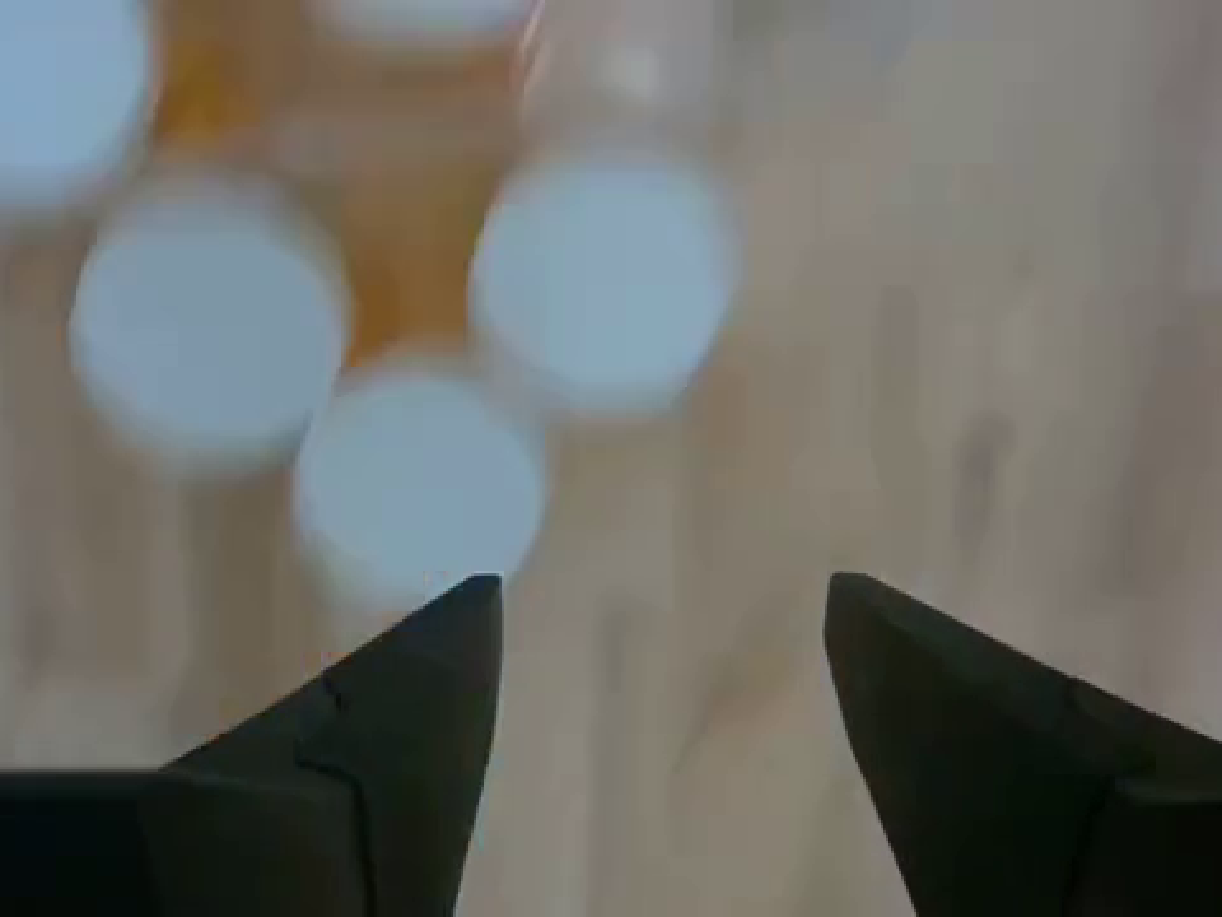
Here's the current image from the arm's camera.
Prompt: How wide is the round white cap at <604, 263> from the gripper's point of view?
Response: about 4.6 cm

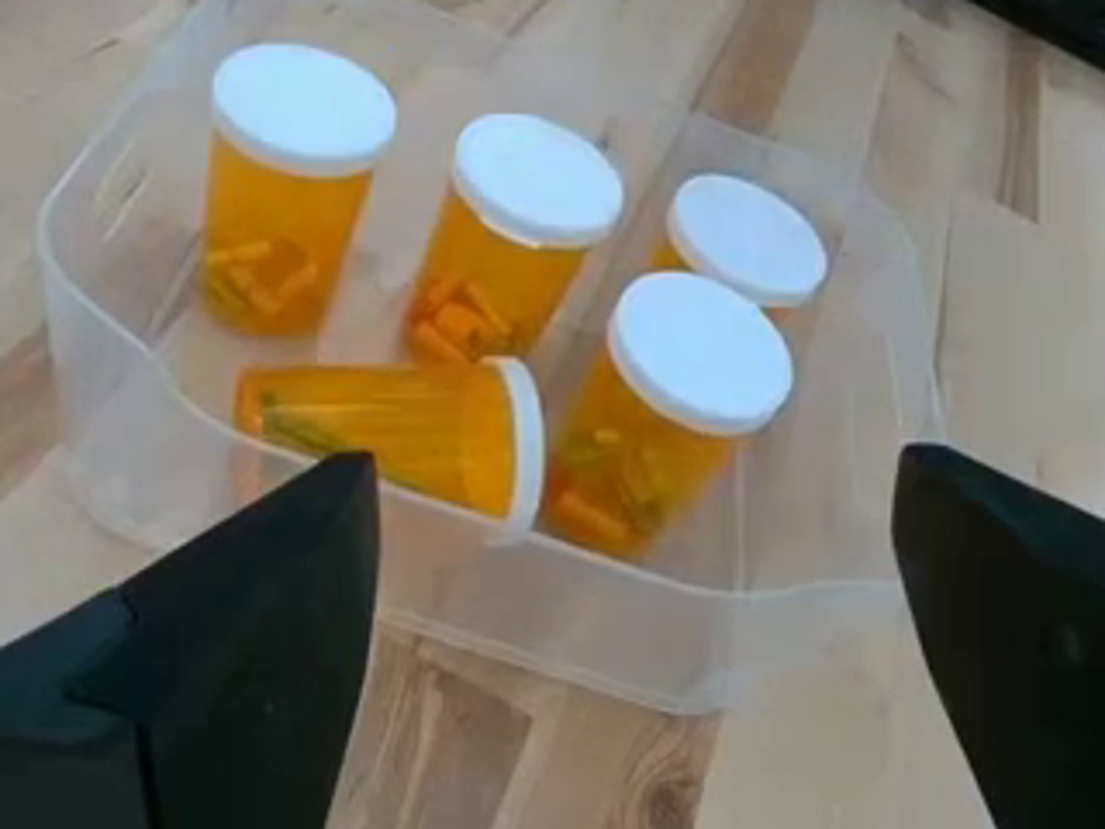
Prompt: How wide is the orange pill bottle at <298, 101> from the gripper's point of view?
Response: about 3.9 cm

